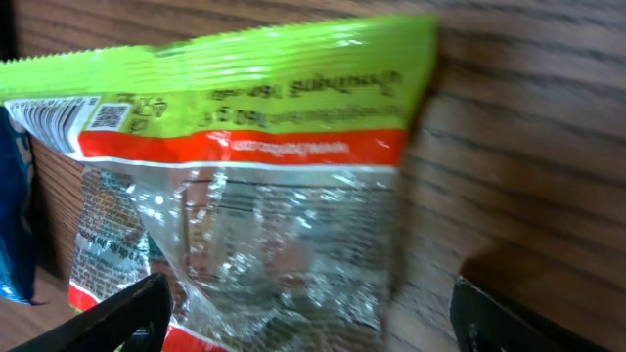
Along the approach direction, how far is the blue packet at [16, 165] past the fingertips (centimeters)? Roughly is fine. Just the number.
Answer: 8
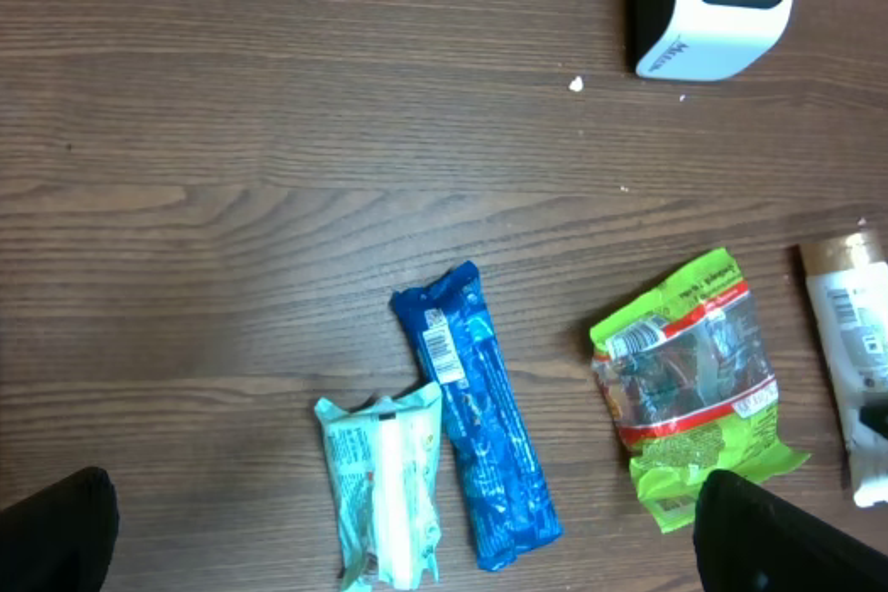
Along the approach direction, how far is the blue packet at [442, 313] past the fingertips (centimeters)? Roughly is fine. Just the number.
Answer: 24
